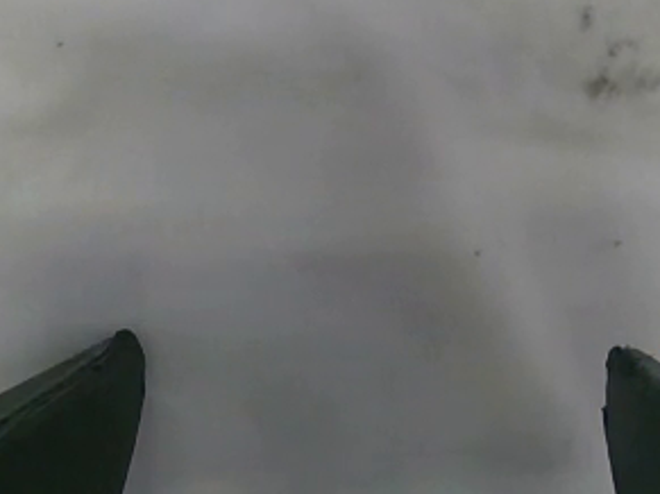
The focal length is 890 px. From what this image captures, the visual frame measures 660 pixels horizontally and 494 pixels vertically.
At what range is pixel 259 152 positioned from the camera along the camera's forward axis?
160 mm

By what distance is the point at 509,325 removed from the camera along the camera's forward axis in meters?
0.176

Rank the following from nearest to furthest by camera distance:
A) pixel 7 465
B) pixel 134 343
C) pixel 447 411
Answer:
pixel 7 465 → pixel 134 343 → pixel 447 411

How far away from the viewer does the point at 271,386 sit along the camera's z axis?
166mm

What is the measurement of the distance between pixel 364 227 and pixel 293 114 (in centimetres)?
2.5

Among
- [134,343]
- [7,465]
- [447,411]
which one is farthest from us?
[447,411]

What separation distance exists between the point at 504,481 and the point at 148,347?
0.254 feet

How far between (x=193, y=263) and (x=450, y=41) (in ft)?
0.204

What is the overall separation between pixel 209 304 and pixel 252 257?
0.011 metres

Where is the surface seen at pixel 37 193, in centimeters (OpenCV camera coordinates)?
(-4.8, -0.9, 15.2)

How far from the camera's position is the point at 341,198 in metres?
0.164

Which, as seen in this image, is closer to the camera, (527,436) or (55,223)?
(55,223)

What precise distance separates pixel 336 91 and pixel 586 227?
0.058 meters

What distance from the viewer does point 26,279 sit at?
6.06 inches

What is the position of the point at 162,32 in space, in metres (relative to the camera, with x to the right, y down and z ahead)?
(-0.028, -0.036, 0.153)

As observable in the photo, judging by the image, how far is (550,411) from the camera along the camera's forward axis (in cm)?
18.1

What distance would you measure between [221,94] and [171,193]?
0.064 feet

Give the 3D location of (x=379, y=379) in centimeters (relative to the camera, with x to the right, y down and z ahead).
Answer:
(1.0, 2.6, 17.1)

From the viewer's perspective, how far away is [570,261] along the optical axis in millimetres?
177

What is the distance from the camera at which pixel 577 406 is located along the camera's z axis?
0.597ft

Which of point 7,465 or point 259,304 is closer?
point 7,465

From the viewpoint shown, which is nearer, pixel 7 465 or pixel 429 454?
pixel 7 465

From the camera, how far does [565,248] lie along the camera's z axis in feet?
0.579
